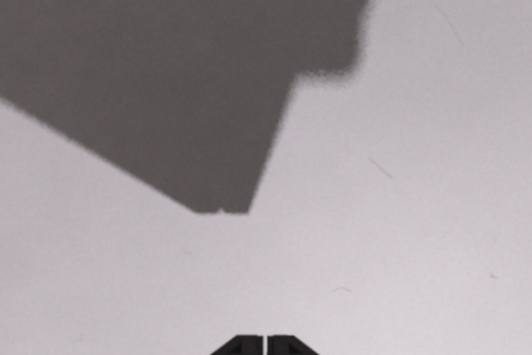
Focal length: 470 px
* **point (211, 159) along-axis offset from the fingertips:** 0.033 metres
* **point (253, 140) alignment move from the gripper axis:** Left 0.003 metres, then up 0.044 metres
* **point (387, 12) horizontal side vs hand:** Right
